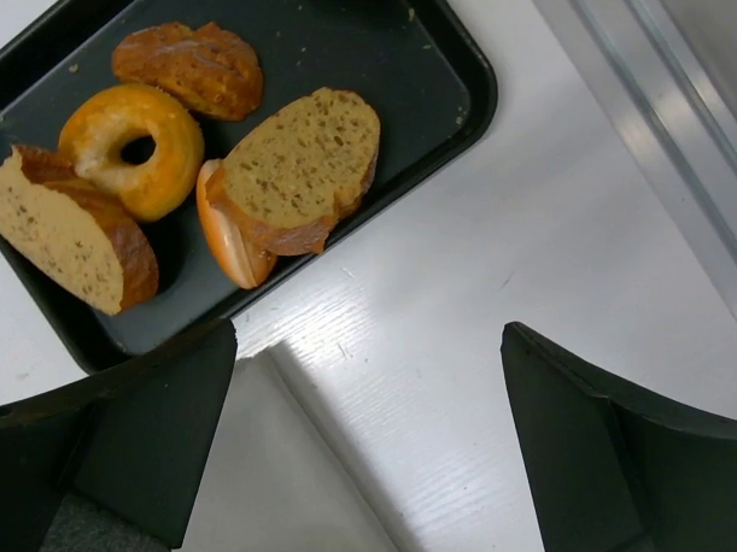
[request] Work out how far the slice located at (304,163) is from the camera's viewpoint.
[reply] Depth: 28.3 centimetres.
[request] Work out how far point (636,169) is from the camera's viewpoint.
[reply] Depth: 30.2 centimetres.
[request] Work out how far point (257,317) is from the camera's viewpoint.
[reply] Depth: 33.9 centimetres.
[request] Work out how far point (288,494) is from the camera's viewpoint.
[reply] Depth: 32.2 centimetres.
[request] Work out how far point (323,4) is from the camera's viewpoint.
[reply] Depth: 32.3 centimetres.
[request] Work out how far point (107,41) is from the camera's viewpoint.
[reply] Depth: 34.4 centimetres.
